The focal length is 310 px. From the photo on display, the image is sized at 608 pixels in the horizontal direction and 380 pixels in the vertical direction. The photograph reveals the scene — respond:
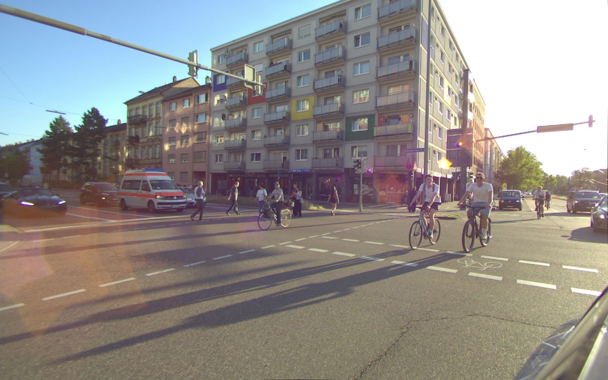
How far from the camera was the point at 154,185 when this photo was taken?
18.9 meters

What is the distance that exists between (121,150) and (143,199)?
54.2 metres

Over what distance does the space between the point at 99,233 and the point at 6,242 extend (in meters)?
2.19

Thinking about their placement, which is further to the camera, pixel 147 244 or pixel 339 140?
pixel 339 140

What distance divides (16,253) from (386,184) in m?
37.6

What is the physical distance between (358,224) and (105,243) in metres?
8.54

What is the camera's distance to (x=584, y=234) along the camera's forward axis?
1012 centimetres

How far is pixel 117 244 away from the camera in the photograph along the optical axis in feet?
26.9

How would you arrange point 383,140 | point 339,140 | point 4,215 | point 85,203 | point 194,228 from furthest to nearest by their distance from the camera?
point 339,140
point 383,140
point 85,203
point 4,215
point 194,228

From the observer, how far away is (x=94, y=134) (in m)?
61.3

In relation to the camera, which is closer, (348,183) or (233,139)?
(348,183)

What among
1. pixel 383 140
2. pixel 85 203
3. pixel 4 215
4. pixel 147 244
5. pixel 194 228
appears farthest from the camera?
pixel 383 140

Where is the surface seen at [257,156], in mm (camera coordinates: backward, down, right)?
(-41651, -3803, -5638)

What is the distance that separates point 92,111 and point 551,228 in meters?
71.6

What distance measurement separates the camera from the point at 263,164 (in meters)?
40.2

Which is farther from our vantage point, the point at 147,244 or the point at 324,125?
the point at 324,125

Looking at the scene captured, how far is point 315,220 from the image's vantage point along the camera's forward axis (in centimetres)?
1380

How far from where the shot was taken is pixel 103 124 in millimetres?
61653

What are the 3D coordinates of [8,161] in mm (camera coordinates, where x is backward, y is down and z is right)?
(-66670, -5061, -61844)

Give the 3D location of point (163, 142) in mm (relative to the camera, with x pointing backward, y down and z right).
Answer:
(-54507, -7351, -23666)

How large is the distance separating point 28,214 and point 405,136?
27.7 meters

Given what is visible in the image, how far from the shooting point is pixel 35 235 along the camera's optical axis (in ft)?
33.3

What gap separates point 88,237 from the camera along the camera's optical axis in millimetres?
9340
